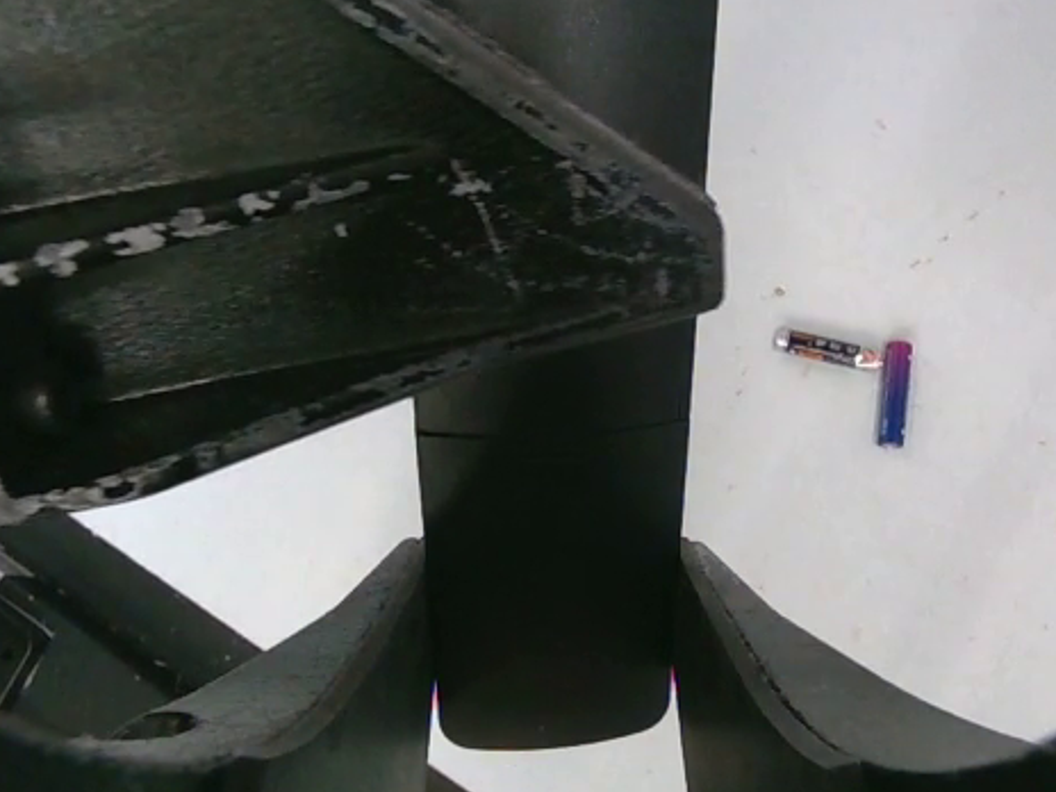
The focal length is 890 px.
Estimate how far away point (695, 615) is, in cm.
12.3
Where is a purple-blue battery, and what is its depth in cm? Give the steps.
Position in the image: (900, 351)
Endpoints: (891, 447), (898, 342)
Apparent size = sqrt((898 - 891)^2 + (447 - 342)^2) = 105 px
Physical size: about 4.3 cm
Distance from the camera = focal length * physical size / apparent size = 890 * 4.3 / 105 = 36.4 cm
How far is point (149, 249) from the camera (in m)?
0.09
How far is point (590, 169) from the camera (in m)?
0.09
